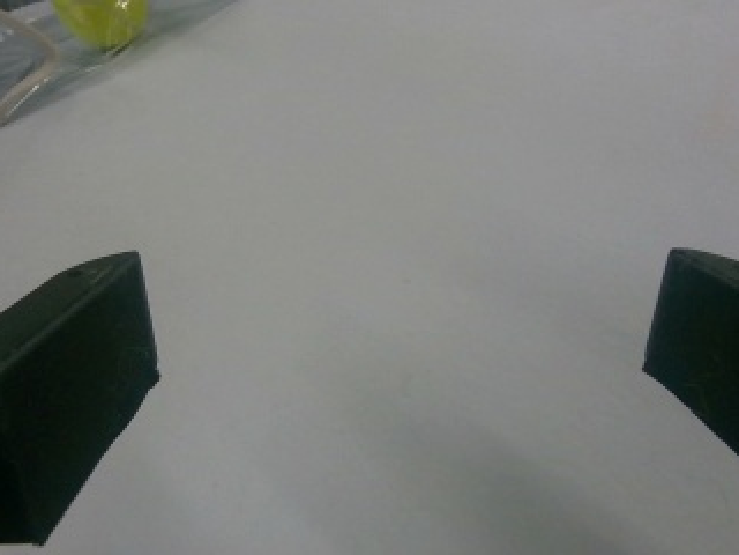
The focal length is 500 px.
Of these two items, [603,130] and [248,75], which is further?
[248,75]

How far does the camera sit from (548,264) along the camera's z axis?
0.180m

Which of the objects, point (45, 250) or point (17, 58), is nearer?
point (45, 250)

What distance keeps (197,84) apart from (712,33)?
306 mm

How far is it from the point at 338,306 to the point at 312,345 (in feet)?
0.060

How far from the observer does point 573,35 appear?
291 millimetres

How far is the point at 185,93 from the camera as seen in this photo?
0.328 metres

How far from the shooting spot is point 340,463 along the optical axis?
145mm

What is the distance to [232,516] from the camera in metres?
0.140

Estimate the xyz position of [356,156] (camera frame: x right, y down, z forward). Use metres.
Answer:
(-0.006, -0.060, 0.247)

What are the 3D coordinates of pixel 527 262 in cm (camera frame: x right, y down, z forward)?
(5.7, -0.5, 18.3)

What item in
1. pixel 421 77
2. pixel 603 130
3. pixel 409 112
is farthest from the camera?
pixel 421 77

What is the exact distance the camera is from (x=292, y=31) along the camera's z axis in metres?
0.369

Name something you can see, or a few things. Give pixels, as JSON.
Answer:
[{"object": "ball", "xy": [100, 19]}]

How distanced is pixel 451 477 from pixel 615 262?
9.6cm

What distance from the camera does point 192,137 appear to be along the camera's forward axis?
287 mm

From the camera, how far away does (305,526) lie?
0.442ft

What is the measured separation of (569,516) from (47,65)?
0.429m
